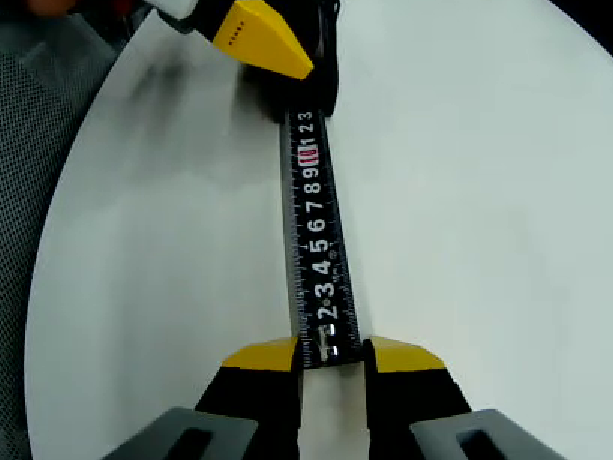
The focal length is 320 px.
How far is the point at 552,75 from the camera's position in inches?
7.87

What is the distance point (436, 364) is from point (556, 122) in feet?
0.694

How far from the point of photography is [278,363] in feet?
0.301

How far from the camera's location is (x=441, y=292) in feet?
0.451

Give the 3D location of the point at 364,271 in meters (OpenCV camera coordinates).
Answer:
(0.027, 0.020, 0.145)

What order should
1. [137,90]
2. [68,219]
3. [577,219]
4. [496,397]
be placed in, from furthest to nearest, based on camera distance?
[137,90], [68,219], [577,219], [496,397]

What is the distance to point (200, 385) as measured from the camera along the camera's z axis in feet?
0.417

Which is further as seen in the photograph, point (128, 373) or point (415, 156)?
point (415, 156)

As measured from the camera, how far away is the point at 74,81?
0.213m

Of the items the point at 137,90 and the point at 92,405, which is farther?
the point at 137,90

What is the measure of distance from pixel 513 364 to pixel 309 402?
0.312 feet

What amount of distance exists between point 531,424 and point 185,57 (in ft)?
1.150

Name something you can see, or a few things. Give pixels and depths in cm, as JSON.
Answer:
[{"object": "case", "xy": [307, 0], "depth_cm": 13.4}, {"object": "blade", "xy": [315, 225], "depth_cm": 14.0}]

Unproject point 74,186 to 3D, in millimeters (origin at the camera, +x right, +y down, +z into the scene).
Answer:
(-167, -25, 182)

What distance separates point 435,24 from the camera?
0.235 meters

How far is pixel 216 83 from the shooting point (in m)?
0.212

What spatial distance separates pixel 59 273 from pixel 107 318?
5.3 centimetres

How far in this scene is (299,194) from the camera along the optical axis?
0.146 m
